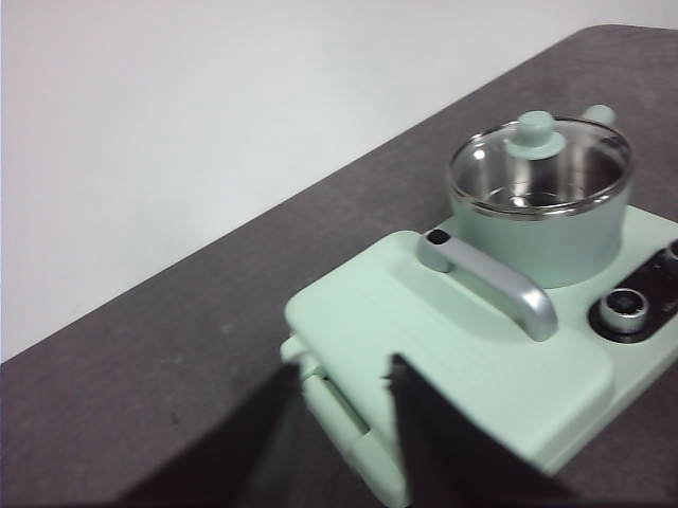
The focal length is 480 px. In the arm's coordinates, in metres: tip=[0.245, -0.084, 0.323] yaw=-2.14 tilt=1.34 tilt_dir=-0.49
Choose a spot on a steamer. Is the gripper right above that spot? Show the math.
Steamer: pixel (546, 228)
Spot straight below the gripper: below the image
Offset right in the image: about 0.118 m
Offset up in the image: about 0.249 m
Image right, in the arm's axes = (cos(yaw), sin(yaw)) = (cos(-2.14), sin(-2.14)) = (-0.539, -0.842)
Image up, in the arm's axes = (-sin(yaw), cos(yaw)) = (0.842, -0.539)
Move = offset right * image right + offset up * image up = 0.118 * (-0.539, -0.842) + 0.249 * (0.842, -0.539) = (0.146, -0.234) m
Target = tip + move = (0.245, -0.084) + (0.146, -0.234) = (0.391, -0.318) m
Distance to move = sqrt(0.146^2 + (-0.234)^2) = 0.276 m
Lined up (within 0.02 m)? 0.276 >= 0.02, so no
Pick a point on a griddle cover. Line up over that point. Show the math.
Griddle cover: pixel (445, 359)
Spot straight below the gripper: below the image
Offset right in the image: about 0.014 m
Offset up in the image: about 0.173 m
Image right, in the arm's axes = (cos(yaw), sin(yaw)) = (cos(-2.14), sin(-2.14)) = (-0.539, -0.842)
Image up, in the arm's axes = (-sin(yaw), cos(yaw)) = (0.842, -0.539)
Move = offset right * image right + offset up * image up = 0.014 * (-0.539, -0.842) + 0.173 * (0.842, -0.539) = (0.138, -0.105) m
Target = tip + move = (0.245, -0.084) + (0.138, -0.105) = (0.383, -0.189) m
Distance to move = sqrt(0.138^2 + (-0.105)^2) = 0.173 m
Lined up before the move (within 0.02 m)? 0.173 >= 0.02, so no
